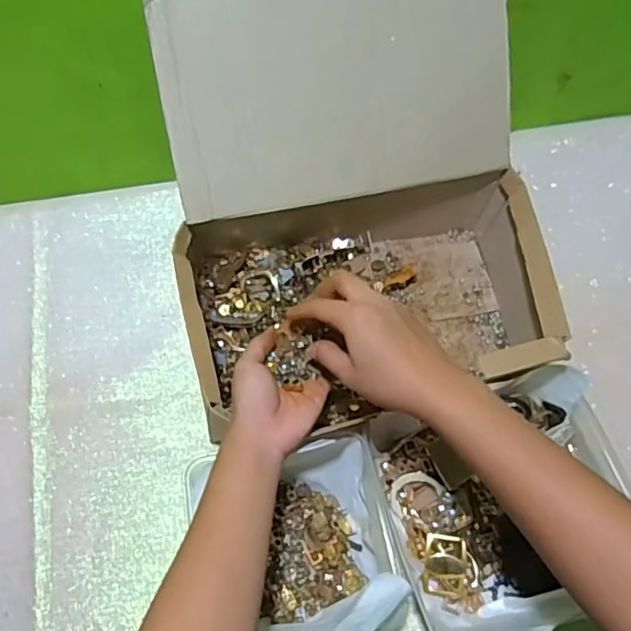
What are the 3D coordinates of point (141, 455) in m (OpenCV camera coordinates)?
(-0.171, 0.138, 0.558)

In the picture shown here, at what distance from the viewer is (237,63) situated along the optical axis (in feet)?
1.803

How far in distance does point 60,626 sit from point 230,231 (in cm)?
39.6

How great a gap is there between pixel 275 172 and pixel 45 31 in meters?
0.248

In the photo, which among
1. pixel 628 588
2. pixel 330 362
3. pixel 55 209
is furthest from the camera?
pixel 55 209

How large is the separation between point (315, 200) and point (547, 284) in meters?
0.222

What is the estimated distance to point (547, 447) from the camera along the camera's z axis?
36.3 cm

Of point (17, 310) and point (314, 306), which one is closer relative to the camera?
point (314, 306)

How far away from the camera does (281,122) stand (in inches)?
22.53

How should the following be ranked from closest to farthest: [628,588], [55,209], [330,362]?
[628,588]
[330,362]
[55,209]

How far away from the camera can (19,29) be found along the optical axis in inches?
21.07

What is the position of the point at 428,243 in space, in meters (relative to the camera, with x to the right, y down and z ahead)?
(0.125, -0.080, 0.693)

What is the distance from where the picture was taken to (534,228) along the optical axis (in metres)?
0.575

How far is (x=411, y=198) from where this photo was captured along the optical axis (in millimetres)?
669

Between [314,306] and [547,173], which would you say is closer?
[314,306]

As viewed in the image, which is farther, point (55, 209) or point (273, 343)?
point (55, 209)

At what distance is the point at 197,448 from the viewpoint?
560 mm

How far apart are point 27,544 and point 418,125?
1.770ft

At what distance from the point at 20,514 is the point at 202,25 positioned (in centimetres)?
47.9

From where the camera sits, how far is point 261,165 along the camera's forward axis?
571 mm

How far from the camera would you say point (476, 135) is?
591 mm

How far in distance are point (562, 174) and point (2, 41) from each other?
61.4 centimetres

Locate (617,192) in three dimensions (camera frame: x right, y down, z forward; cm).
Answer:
(34.2, -13.8, 73.1)
